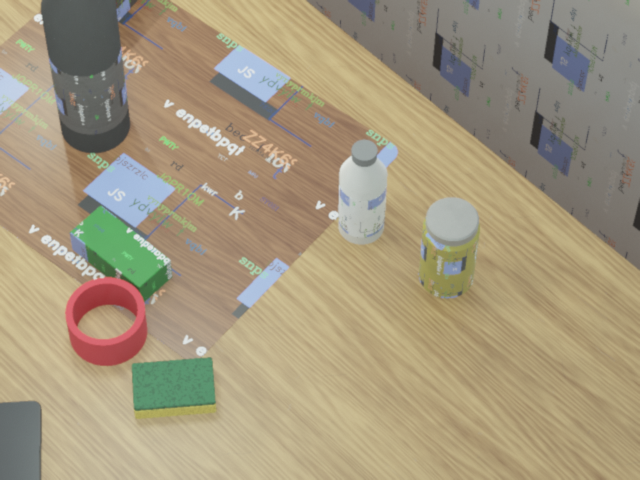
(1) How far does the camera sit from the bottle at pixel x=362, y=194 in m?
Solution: roughly 2.30 metres
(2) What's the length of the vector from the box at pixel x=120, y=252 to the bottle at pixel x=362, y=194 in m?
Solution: roughly 0.30 metres
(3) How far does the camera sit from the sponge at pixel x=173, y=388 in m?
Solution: roughly 2.24 metres
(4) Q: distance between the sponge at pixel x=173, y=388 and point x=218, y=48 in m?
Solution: roughly 0.52 metres
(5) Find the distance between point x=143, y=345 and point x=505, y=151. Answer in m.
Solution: roughly 0.77 metres
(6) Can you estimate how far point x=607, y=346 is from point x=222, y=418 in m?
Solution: roughly 0.46 metres
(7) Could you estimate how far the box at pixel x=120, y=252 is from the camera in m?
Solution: roughly 2.33 metres
